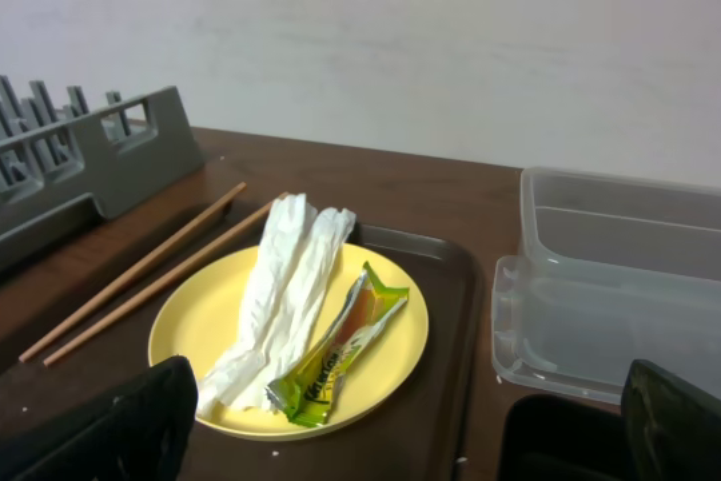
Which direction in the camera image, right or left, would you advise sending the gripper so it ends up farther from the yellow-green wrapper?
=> right
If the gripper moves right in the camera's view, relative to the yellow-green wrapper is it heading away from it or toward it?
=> away from it
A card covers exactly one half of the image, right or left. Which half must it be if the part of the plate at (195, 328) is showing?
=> right
